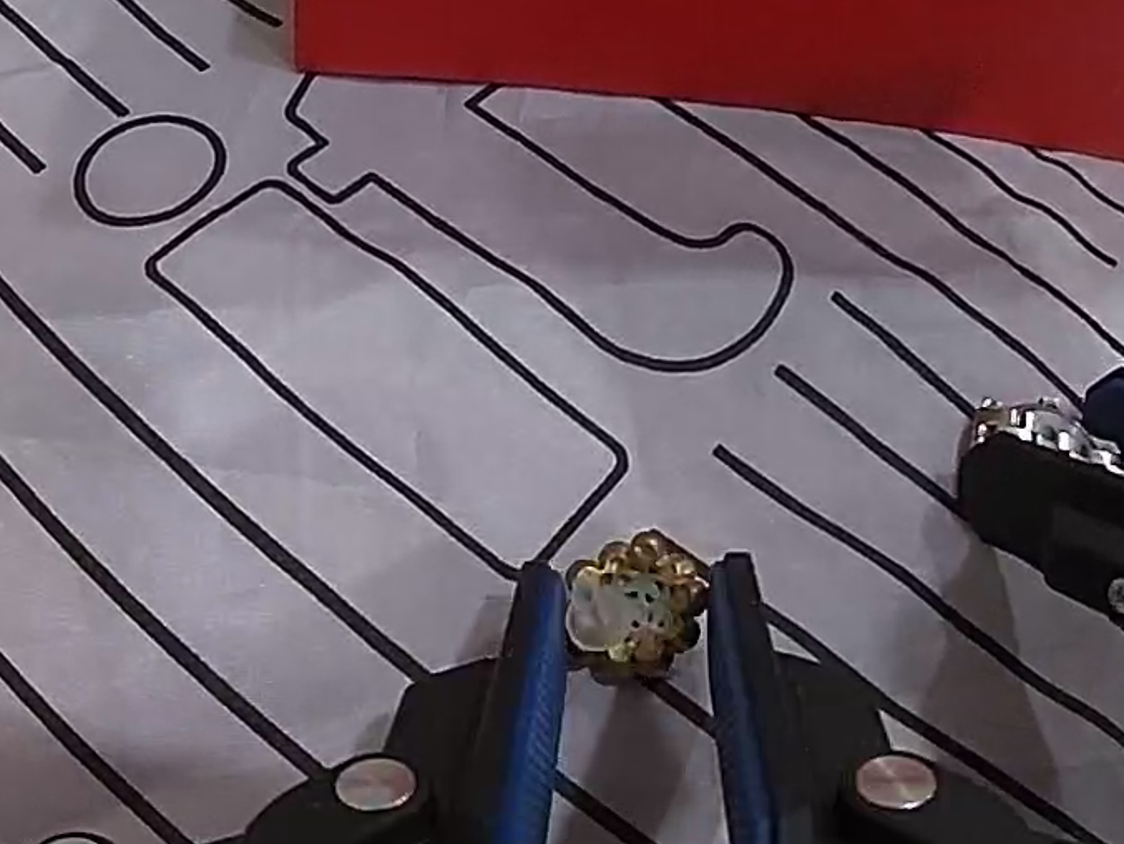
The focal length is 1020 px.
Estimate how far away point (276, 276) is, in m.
0.152
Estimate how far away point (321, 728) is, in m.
0.118
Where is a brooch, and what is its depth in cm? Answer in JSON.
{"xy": [633, 620], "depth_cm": 12.7}
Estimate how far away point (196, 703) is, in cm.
11.5
